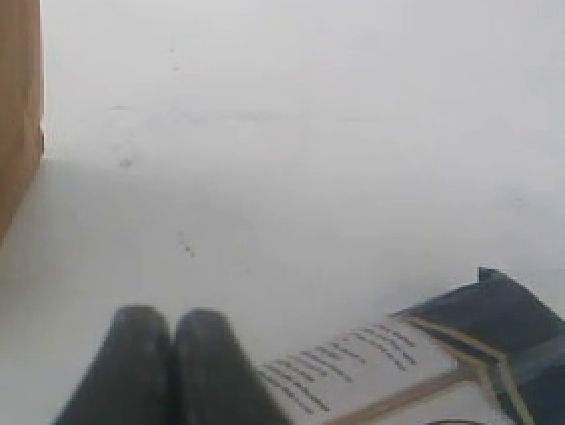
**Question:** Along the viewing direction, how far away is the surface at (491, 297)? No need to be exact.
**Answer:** ~38 cm.

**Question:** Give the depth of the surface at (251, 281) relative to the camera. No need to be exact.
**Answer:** ~41 cm.

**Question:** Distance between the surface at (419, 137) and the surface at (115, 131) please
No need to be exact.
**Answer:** ~15 cm.

